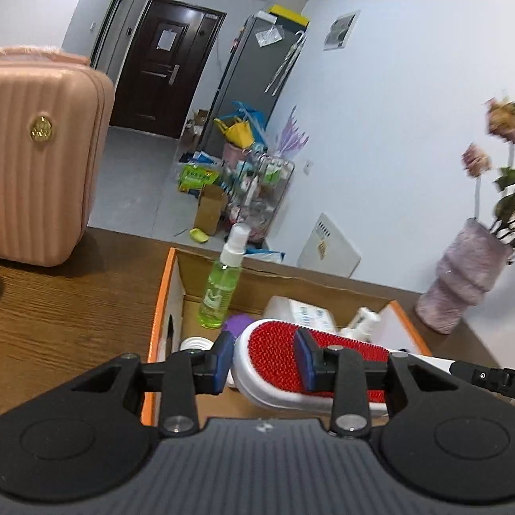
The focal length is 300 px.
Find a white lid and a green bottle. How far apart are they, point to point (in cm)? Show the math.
White lid: at (233, 252), depth ≈ 29.2 cm
Green bottle: at (224, 276), depth ≈ 30.2 cm
Offset across the image ≈ 2.6 cm
Depth offset = 30.2 - 29.2 = 1.0 cm
Straight-line distance = √(offset across the image² + depth offset²) = √(2.6² + 1.0²) = 2.8 cm
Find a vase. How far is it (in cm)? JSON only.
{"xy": [470, 265], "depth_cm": 47.6}
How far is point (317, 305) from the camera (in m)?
0.39
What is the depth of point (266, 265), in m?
0.51
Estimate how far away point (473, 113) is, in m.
0.71
